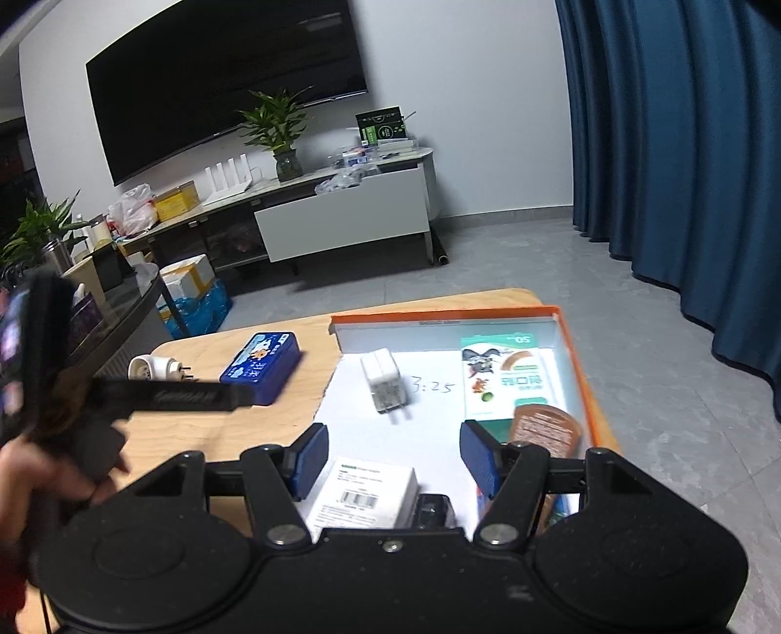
Going straight to the green-edged cartoon packet at pixel <503, 381> from the white charger, does the wrist move toward the image's right or left side?
A: left B: right
-> B
If someone behind the camera can't find the white charger, should I say check to the left or right of the green-edged cartoon packet at pixel <503, 381>?
A: right B: left
-> B
